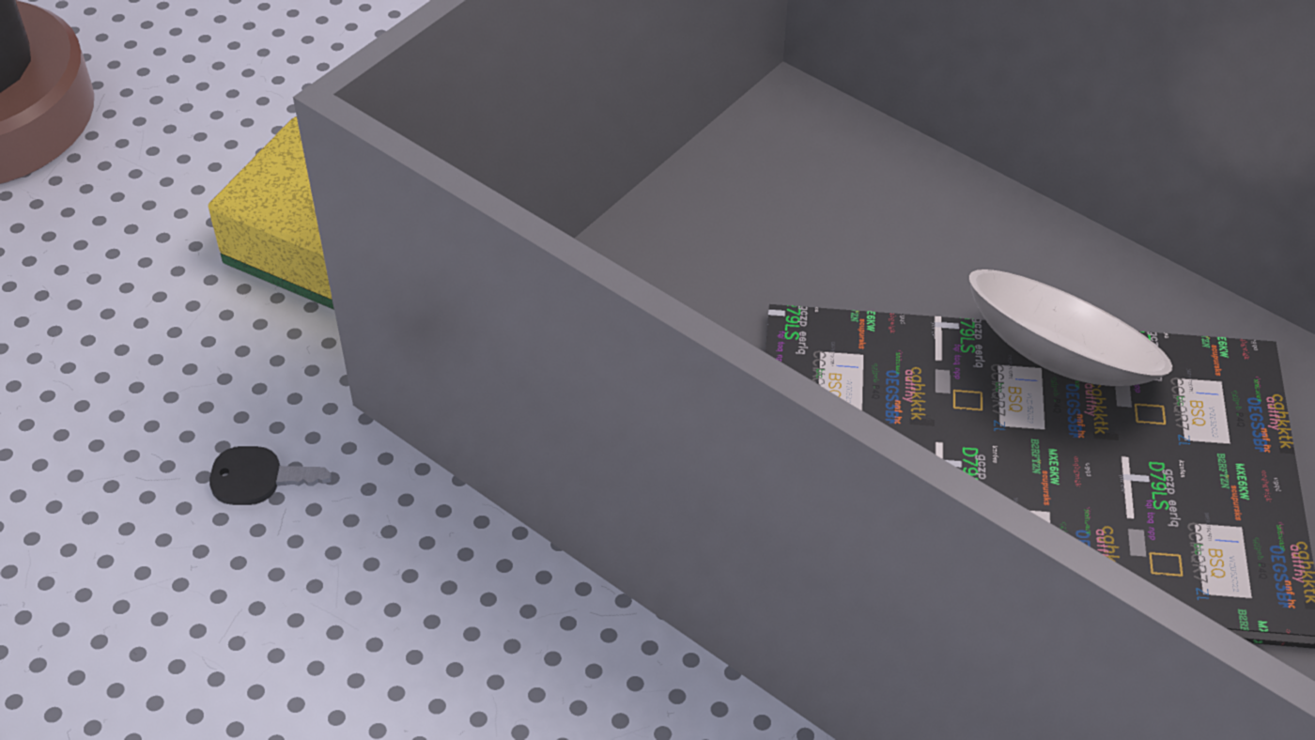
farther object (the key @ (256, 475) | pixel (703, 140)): Pixel (703, 140)
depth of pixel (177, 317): 31.0 inches
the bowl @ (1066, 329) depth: 30.2 inches
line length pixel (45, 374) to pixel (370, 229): 8.0 inches
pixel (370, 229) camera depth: 25.6 inches
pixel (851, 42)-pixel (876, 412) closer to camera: Pixel (876, 412)
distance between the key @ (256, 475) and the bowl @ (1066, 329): 13.5 inches
